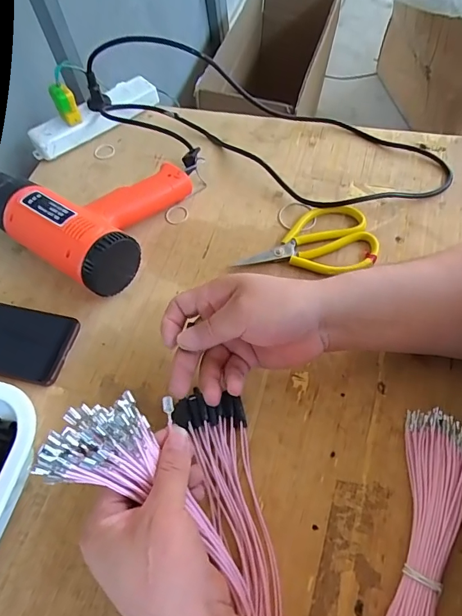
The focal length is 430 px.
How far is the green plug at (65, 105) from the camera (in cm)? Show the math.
Edges: (55, 83), (75, 125)
True size ~ 6.3 cm
Apparent size = sqrt((75 - 55)**2 + (125 - 83)**2) = 47 px
Depth = focal length * true size / apparent size = 430 * 6.3 / 47 = 57.6 cm
